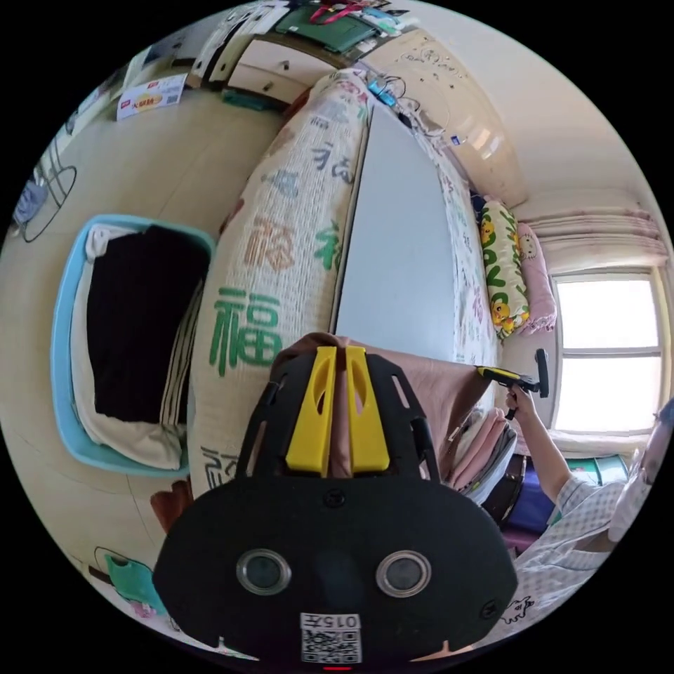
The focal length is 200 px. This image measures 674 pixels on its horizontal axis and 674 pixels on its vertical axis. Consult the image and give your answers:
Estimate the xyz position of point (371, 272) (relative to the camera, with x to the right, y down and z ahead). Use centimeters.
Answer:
(4.8, -10.5, 27.9)

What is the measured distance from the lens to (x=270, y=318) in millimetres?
201

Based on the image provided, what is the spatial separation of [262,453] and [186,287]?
1.118ft

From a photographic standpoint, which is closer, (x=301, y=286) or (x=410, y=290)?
(x=301, y=286)

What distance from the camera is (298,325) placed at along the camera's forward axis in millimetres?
222

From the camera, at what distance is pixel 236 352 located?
181mm

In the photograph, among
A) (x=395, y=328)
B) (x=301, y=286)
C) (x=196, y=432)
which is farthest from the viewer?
(x=395, y=328)

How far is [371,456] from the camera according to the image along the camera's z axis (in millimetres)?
62

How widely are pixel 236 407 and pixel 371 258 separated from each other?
0.266 m

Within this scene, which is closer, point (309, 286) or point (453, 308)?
point (309, 286)

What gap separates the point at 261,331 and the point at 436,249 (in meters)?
0.466

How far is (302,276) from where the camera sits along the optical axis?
0.746 ft

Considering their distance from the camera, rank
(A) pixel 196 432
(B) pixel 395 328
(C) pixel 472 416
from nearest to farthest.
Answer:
(A) pixel 196 432 → (B) pixel 395 328 → (C) pixel 472 416

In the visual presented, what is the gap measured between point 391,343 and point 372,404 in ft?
0.762

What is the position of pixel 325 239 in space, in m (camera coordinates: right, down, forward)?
(-0.018, -0.140, 0.246)

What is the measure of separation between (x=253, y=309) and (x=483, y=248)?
1246 mm

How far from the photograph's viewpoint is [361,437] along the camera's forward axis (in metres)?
0.068

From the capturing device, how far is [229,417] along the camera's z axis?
17.3 centimetres

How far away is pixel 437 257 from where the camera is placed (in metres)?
0.433

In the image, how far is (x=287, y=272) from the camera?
216 mm

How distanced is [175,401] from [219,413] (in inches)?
7.40

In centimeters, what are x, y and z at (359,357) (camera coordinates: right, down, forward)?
(1.2, 0.8, 11.0)

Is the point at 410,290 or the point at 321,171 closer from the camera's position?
the point at 321,171
